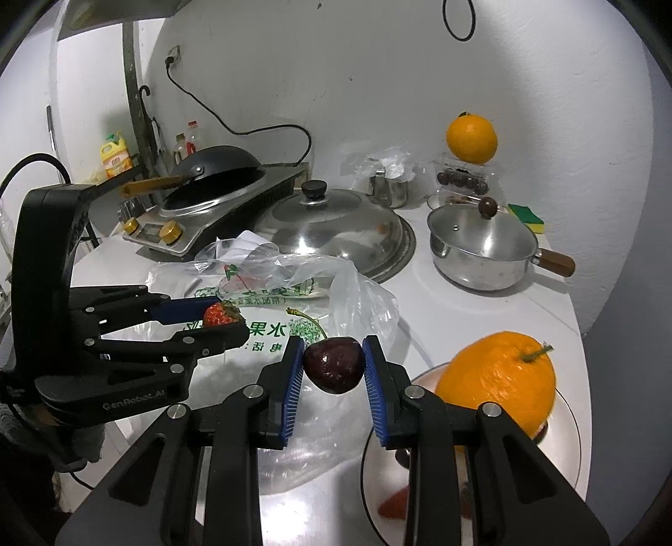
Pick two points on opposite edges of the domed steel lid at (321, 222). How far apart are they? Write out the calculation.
Actual span ~ 25.5 cm
Edge pixels: (270, 207), (413, 249)
Apparent span = sqrt((413 - 270)**2 + (249 - 207)**2) = 149 px
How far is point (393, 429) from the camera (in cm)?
6.7
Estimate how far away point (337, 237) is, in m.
0.371
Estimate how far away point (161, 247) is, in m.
0.387
